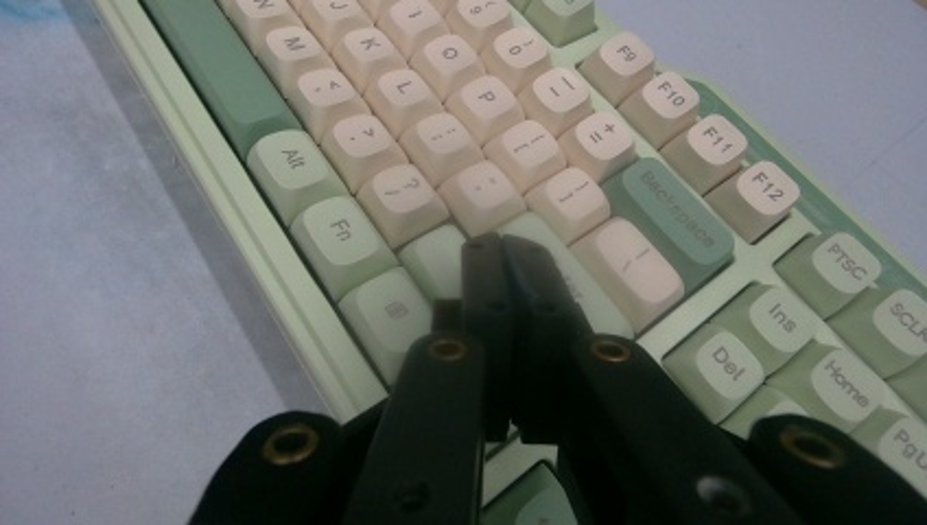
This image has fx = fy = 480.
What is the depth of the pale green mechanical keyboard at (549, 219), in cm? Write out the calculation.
True size ≈ 19.4 cm
Opposite edges: (196, 175), (903, 265)
Size in the image = √((903 - 196)² + (265 - 175)²) = 713 px
Distance from the camera = focal length × true size / size in the image = 480 × 19.4 / 713 = 13.1 cm
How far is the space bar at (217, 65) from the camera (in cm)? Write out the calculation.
True size ≈ 1.7 cm
Opposite edges: (193, 82), (246, 47)
Size in the image = √((246 - 193)² + (82 - 47)²) = 64 px
Distance from the camera = focal length × true size / size in the image = 480 × 1.7 / 64 = 12.8 cm
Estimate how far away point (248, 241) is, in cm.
11.4
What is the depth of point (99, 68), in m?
0.153
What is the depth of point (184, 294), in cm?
12.5
